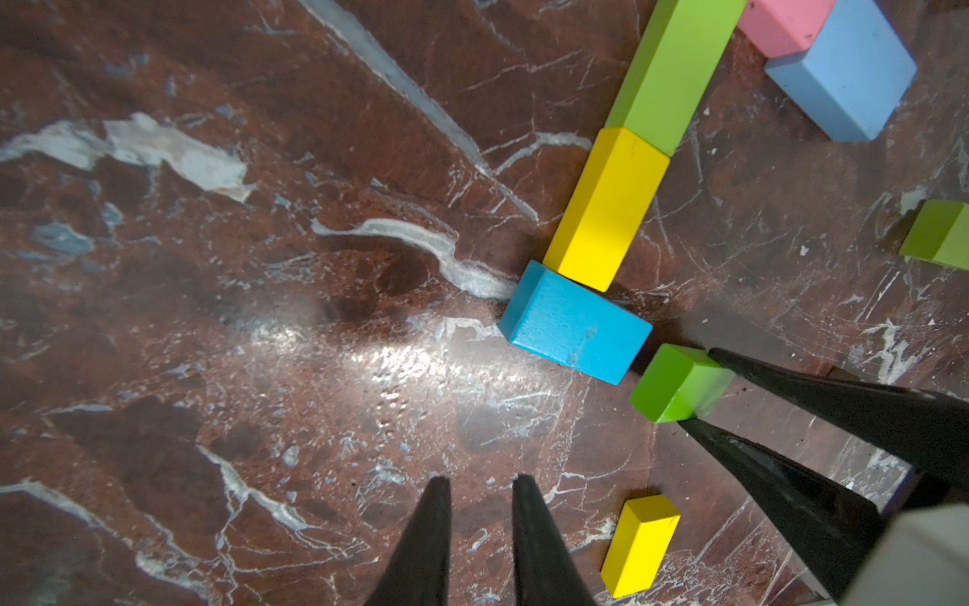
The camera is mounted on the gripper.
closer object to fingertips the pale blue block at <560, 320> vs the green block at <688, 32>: The pale blue block.
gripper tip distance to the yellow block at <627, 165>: 4.3 inches.
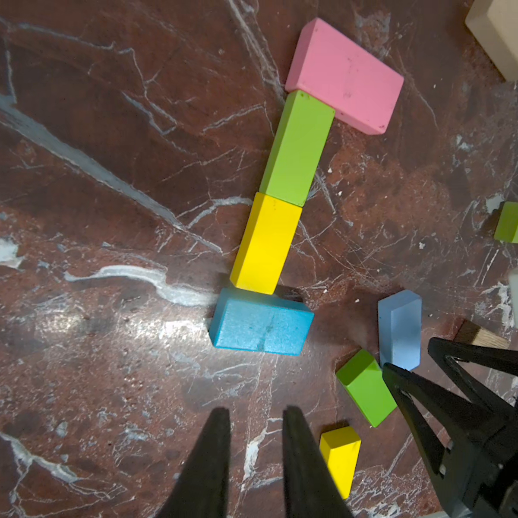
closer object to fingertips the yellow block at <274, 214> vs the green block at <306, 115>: The yellow block.
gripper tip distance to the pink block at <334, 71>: 6.0 inches.
